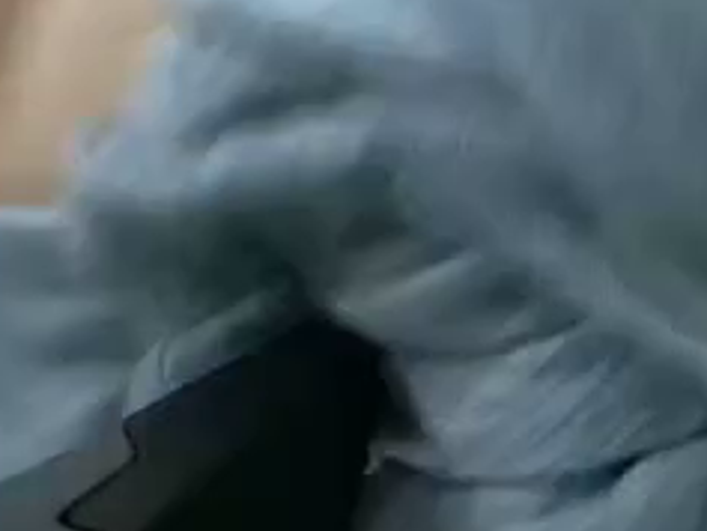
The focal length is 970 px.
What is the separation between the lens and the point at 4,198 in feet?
0.505

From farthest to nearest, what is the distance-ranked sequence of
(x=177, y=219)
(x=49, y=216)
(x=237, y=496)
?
(x=49, y=216) > (x=177, y=219) > (x=237, y=496)

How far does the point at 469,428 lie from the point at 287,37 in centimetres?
4.1

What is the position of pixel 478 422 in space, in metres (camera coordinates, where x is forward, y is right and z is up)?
(0.096, 0.012, -0.015)

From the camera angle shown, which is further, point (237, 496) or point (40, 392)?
point (40, 392)

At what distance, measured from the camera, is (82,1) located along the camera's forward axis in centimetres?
14.9

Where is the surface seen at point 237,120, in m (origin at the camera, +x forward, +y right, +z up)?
(0.099, -0.011, 0.014)

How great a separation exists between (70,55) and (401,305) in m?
0.078

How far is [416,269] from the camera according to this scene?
0.097 m

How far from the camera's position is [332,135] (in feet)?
0.311

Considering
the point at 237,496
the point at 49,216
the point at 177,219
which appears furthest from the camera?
the point at 49,216

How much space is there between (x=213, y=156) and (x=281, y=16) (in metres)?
0.015

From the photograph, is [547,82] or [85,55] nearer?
[547,82]

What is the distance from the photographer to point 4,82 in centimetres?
15.4

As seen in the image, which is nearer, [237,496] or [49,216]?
[237,496]

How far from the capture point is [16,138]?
0.153m

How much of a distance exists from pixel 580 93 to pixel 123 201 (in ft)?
0.154

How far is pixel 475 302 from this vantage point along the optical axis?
95mm

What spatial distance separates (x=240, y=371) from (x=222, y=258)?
0.019 meters

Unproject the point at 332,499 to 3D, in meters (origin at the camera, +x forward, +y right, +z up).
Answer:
(0.096, -0.001, -0.022)

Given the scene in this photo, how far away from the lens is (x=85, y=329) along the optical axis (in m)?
0.132

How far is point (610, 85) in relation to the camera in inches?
3.39
